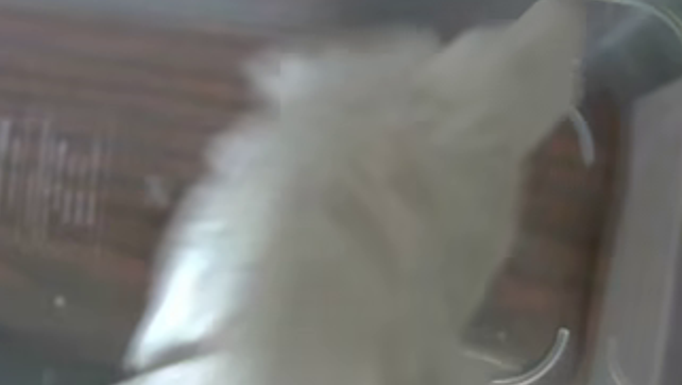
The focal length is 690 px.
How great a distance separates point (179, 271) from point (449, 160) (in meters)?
0.094

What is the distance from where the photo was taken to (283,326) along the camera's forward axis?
209 mm

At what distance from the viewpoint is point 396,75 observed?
0.716 ft

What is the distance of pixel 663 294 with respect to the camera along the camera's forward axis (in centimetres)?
20.7

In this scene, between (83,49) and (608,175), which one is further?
(83,49)

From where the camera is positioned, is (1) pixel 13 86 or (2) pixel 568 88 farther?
(1) pixel 13 86

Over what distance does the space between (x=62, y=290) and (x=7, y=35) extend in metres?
0.087

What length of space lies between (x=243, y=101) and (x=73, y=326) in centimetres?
9.6

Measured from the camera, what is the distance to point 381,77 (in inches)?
8.65

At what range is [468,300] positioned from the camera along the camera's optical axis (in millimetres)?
217

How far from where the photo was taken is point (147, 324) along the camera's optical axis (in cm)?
23.6

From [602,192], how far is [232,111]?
0.123 m

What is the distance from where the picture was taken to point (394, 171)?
217mm

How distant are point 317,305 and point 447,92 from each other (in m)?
0.076

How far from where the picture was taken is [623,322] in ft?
0.689

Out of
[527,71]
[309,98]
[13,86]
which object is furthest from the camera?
[13,86]

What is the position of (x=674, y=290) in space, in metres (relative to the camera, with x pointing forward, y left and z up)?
(0.206, -0.105, -0.031)

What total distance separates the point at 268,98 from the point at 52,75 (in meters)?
0.074

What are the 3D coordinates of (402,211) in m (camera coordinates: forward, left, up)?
(0.215, -0.020, -0.006)

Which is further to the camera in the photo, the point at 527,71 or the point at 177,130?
the point at 177,130

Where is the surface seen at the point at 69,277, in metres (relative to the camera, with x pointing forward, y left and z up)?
(0.243, 0.091, -0.029)

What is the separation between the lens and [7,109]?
248 millimetres

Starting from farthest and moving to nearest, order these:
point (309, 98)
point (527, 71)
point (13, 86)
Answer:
point (13, 86) > point (309, 98) > point (527, 71)
